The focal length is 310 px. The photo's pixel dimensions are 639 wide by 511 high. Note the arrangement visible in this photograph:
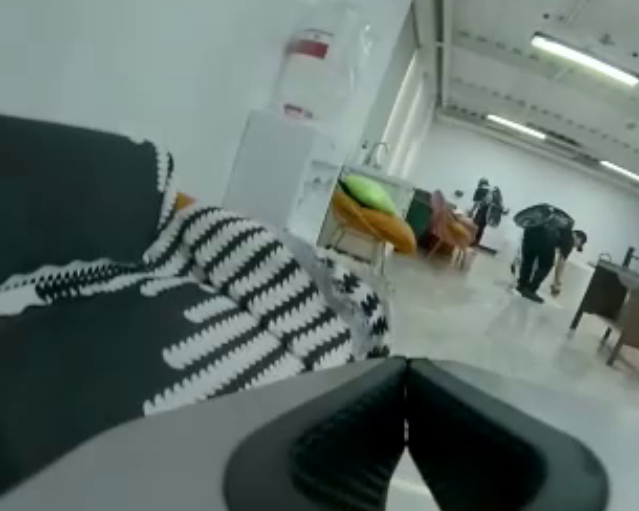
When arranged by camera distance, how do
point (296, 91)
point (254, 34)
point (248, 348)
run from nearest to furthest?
point (248, 348) < point (254, 34) < point (296, 91)

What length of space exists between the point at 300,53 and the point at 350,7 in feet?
0.849

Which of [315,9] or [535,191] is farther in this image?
[535,191]

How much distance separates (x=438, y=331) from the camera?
5.877 feet

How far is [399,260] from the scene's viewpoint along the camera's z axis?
10.319 feet

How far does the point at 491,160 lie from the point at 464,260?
1.635 m

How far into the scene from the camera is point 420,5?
2.323 metres

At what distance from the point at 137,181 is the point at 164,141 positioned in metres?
0.179

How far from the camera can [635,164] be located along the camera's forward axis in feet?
10.173

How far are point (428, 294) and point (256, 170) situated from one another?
1.807 m

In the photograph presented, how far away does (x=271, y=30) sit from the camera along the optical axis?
3.073ft

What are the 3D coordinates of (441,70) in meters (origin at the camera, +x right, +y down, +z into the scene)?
(1.679, -2.708, 3.861)

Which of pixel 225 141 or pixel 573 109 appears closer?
pixel 225 141

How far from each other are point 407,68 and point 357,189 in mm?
2652

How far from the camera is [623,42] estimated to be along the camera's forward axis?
167.3 cm

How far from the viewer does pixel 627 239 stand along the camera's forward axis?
3344mm

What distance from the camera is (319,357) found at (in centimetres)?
57.9

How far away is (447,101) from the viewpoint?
13.663ft

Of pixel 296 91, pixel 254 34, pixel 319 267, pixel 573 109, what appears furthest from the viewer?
pixel 573 109

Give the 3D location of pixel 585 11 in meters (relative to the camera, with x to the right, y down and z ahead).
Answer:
(2.244, -2.139, 1.615)

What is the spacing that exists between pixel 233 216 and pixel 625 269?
9.272ft

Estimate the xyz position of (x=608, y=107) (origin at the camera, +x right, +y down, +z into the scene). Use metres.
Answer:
(3.598, -1.816, 2.638)

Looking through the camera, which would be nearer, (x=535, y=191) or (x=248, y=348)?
(x=248, y=348)
